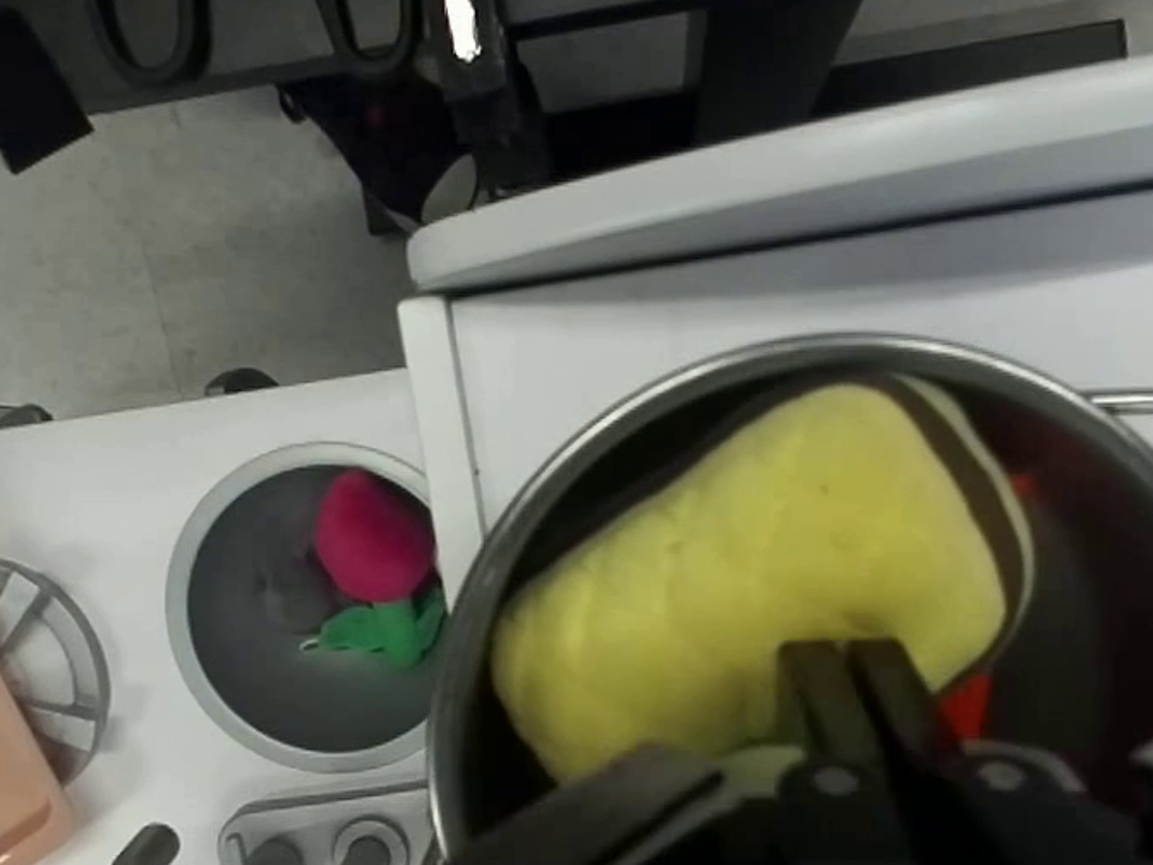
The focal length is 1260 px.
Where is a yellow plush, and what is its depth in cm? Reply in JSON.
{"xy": [831, 532], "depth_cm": 16.8}
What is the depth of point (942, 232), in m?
0.23
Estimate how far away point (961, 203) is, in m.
0.21
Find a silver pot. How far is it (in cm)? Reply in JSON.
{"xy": [1136, 656], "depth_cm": 21.0}
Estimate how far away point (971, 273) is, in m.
0.23
